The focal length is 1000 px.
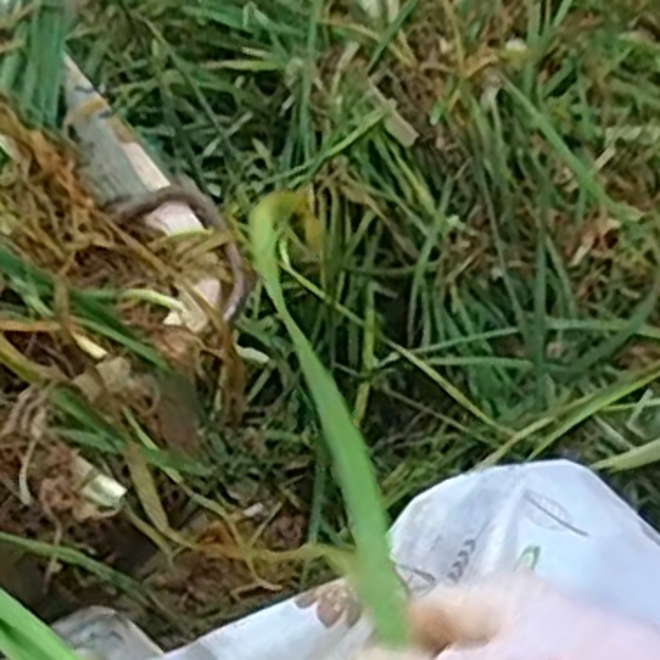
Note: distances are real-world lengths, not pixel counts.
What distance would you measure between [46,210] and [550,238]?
1.404ft

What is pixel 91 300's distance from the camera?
0.558m

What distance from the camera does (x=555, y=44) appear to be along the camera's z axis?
884 mm

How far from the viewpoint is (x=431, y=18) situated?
34.02 inches

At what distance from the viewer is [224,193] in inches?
36.93

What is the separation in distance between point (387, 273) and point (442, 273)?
48 millimetres

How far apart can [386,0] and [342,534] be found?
1.540ft

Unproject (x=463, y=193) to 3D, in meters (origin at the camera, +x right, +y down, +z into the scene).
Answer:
(0.115, -0.115, 0.856)

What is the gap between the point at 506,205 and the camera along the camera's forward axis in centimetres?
82.3

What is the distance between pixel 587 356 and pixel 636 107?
22.3cm

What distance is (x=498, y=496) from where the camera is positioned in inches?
21.72

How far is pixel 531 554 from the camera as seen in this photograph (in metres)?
0.519

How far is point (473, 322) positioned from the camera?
847 millimetres

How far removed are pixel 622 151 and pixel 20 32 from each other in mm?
495

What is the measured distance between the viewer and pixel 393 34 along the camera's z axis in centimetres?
86.3

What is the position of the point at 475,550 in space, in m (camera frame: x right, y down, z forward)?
(0.079, 0.120, 0.536)

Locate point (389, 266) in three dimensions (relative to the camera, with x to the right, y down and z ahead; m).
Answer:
(0.052, -0.053, 0.862)
